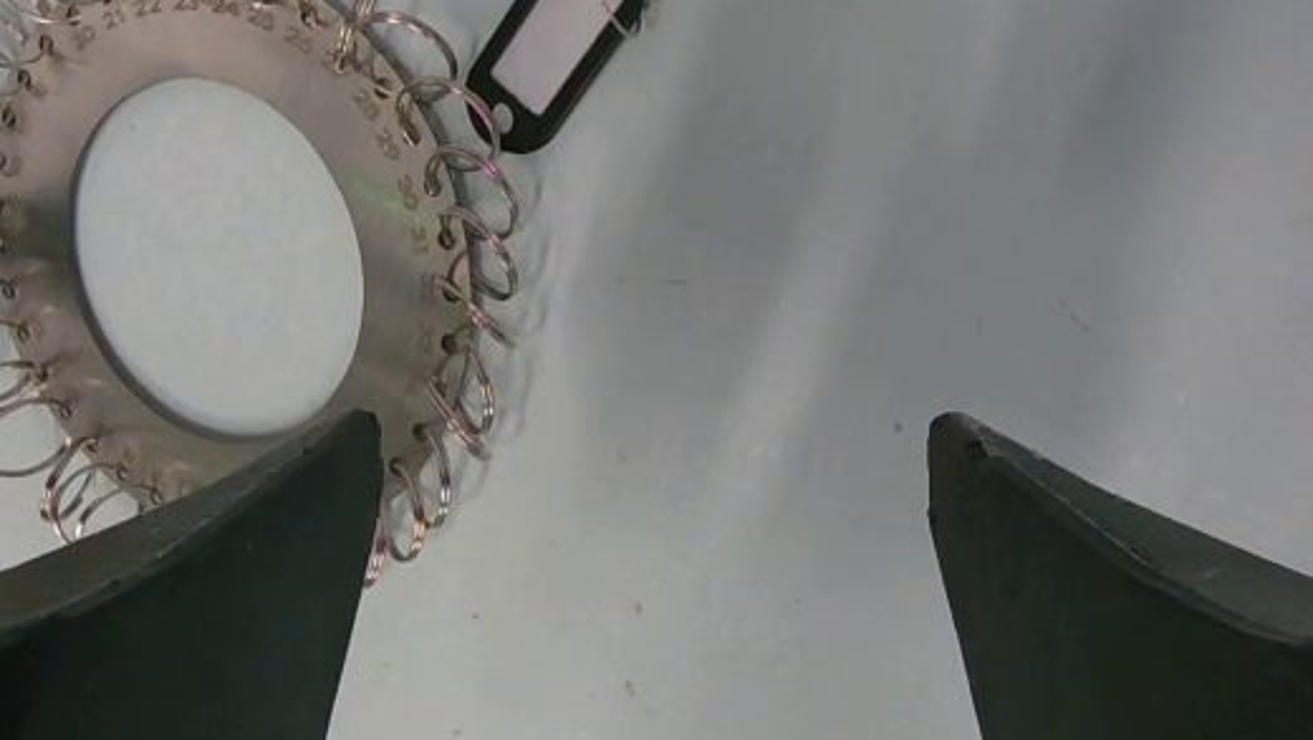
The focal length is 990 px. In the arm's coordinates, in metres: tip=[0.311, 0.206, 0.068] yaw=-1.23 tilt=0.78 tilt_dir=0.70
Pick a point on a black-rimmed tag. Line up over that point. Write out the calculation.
Black-rimmed tag: at (559, 36)
Going straight down, the gripper lands at: (737, 364)
Gap right in the picture ≈ -0.035 m
Gap up in the picture ≈ 0.064 m
Picture right, in the arm's axes = (cos(yaw), sin(yaw)) = (cos(-1.23), sin(-1.23)) = (0.334, -0.942)
Picture up, in the arm's axes = (-sin(yaw), cos(yaw)) = (0.942, 0.334)
Move = gap right × picture right + gap up × picture up = -0.035 × (0.334, -0.942) + 0.064 × (0.942, 0.334) = (0.049, 0.054) m
New position = tip + move = (0.311, 0.206) + (0.049, 0.054) = (0.360, 0.260) m
Distance to move = √(0.049² + 0.054²) = 0.073 m
Already lined up (within 0.02 m)? 0.073 ≥ 0.02, so no
